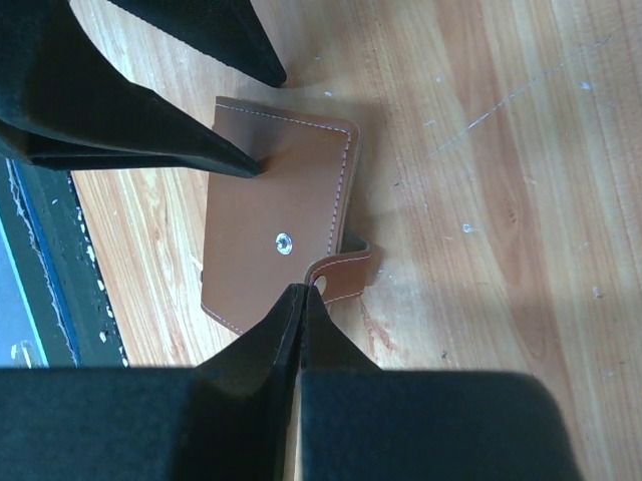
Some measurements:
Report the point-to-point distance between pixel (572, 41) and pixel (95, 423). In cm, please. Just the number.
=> 15.0
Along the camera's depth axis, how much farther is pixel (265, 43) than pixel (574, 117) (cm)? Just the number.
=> 2.4
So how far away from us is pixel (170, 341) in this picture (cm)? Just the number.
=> 27.0
